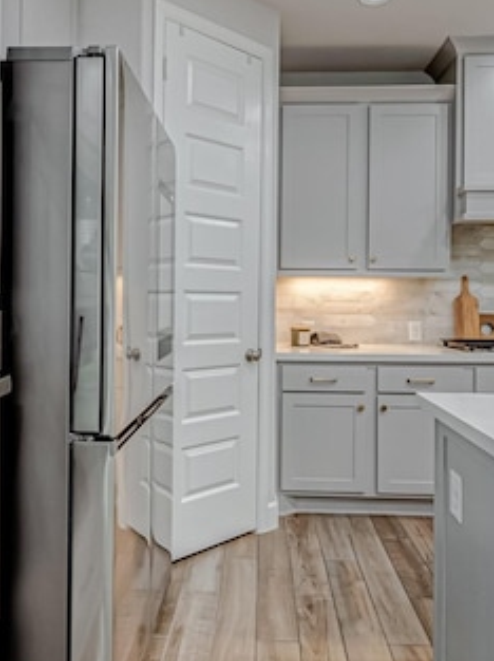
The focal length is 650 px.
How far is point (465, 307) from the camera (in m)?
3.979
